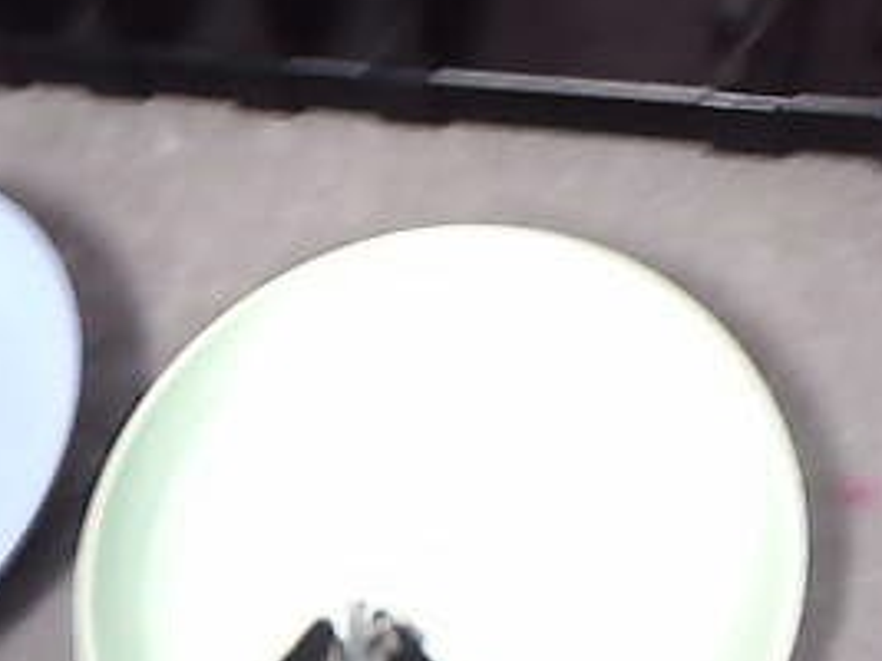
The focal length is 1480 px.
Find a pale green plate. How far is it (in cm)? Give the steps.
Position in the image: (487, 434)
Opposite edges: (95, 488), (805, 564)
Size in pixels = √((805 - 95)² + (564 - 488)²) = 714 px
True size ≈ 20.7 cm
Depth = focal length · true size / size in pixels = 1480 · 20.7 / 714 = 42.9 cm
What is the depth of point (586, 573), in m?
0.412
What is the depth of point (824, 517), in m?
0.401
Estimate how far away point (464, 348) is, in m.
0.454
